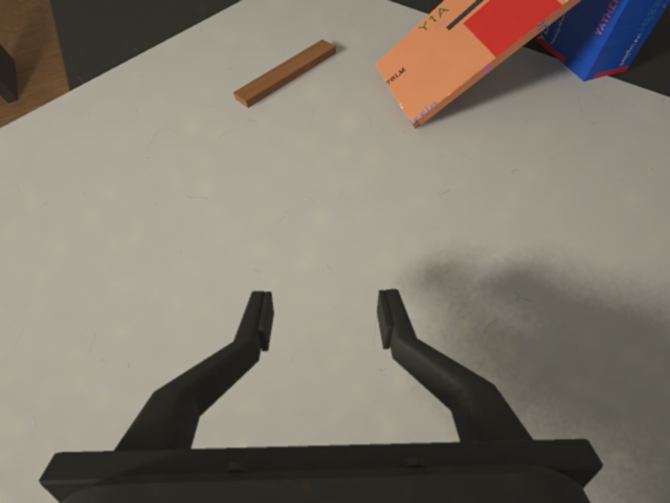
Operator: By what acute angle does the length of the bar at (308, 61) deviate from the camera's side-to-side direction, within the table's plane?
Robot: about 44°
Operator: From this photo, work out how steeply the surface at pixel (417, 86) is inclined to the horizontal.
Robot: about 34°
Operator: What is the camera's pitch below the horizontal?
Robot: about 58°
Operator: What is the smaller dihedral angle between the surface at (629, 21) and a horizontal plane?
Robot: about 90°
